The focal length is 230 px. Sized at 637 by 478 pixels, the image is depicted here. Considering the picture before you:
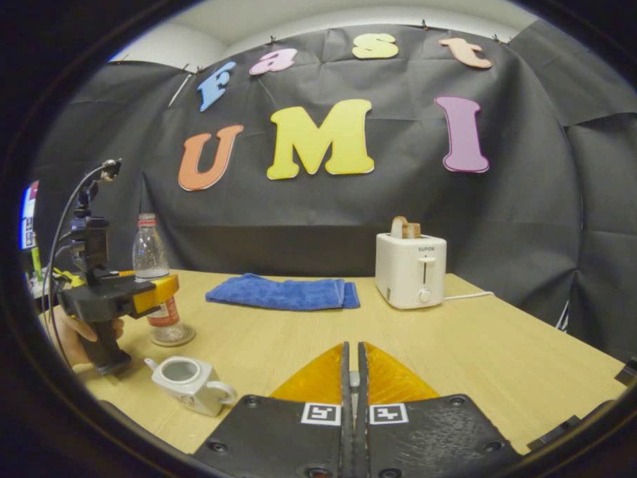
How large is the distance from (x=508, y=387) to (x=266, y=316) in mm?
451

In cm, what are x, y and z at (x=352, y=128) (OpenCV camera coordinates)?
(10.0, -42.5, 69.1)

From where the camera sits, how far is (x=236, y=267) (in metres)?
0.868

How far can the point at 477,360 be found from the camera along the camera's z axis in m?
0.222

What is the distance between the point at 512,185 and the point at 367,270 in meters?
0.595

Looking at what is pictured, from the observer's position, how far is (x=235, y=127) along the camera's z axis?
31.67 inches

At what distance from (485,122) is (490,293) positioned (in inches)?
25.04

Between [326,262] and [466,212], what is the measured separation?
0.494 m

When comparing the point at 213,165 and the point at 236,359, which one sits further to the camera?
the point at 213,165

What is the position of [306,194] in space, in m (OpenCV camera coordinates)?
(-0.042, -0.167, 0.757)

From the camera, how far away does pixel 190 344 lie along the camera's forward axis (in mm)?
308

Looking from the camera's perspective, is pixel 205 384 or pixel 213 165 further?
pixel 213 165

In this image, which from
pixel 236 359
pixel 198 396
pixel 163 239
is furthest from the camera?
pixel 163 239

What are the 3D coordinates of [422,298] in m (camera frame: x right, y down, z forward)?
(0.219, 0.140, 0.437)

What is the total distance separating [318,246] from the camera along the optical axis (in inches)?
30.19

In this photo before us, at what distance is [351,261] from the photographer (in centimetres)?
74.5

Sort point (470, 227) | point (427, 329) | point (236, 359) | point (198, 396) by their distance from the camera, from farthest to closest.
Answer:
point (470, 227) → point (427, 329) → point (236, 359) → point (198, 396)

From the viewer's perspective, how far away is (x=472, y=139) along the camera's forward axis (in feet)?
1.845

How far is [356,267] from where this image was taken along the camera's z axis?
744mm

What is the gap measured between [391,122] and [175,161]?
94.9 cm

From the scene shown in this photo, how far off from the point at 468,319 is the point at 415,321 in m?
0.112

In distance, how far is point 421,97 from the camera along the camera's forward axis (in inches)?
23.84
